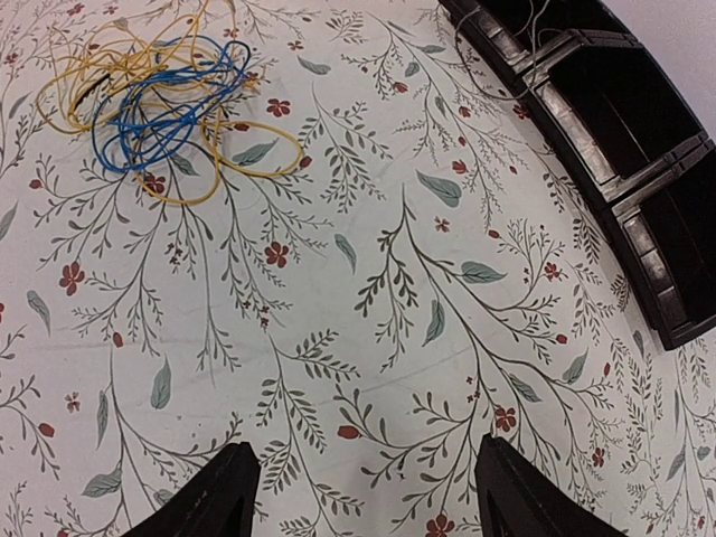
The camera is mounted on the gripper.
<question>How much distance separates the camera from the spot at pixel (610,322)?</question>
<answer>The depth is 0.241 m.</answer>
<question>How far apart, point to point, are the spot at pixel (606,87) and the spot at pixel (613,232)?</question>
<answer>It comes to 0.206 m.</answer>
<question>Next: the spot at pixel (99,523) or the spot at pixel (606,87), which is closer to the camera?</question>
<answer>Should be the spot at pixel (99,523).</answer>
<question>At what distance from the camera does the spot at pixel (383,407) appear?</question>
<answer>It's roughly 0.191 m from the lens.</answer>
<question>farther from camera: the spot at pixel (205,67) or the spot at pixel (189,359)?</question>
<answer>The spot at pixel (205,67) is the farther one.</answer>
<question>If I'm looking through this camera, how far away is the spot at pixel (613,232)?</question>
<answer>I'd estimate 0.238 m.</answer>
